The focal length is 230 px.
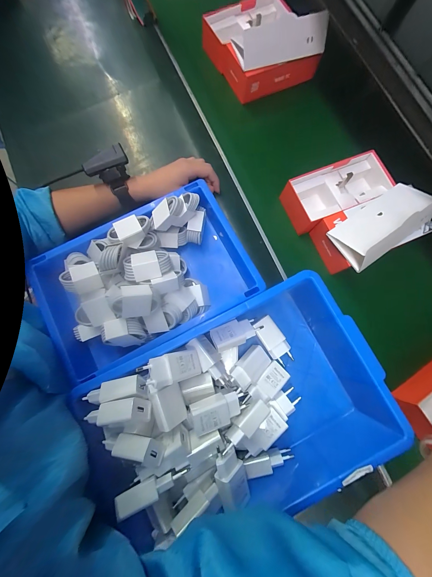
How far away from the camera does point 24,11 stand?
511 millimetres

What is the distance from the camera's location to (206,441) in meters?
0.286

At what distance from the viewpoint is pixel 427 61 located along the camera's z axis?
0.864m

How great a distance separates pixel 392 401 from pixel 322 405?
0.103 m

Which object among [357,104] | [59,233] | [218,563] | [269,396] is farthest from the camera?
[357,104]

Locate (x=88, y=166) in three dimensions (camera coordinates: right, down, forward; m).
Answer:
(-0.201, -0.193, 0.357)

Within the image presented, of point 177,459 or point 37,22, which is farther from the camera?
point 37,22

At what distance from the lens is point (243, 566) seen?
0.161 m

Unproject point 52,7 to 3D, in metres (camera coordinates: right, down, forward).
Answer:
(-0.386, -0.662, 0.533)

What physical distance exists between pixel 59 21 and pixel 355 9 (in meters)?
0.715

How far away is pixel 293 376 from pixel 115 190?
16.91 inches

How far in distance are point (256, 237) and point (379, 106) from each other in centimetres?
94.2

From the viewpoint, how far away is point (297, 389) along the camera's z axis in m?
0.364

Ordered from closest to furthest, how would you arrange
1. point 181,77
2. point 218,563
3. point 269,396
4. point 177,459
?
point 218,563, point 177,459, point 269,396, point 181,77

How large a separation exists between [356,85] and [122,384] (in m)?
1.180

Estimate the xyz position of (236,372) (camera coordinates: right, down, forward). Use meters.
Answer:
(0.030, 0.125, 0.337)

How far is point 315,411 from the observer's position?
0.359m

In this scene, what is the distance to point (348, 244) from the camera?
342 millimetres

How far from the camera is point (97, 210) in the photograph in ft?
1.279

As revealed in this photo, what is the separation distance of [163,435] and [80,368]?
0.504 feet

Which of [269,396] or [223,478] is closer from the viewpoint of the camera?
[223,478]

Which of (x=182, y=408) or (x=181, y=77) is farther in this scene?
(x=181, y=77)

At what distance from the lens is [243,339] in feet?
1.134
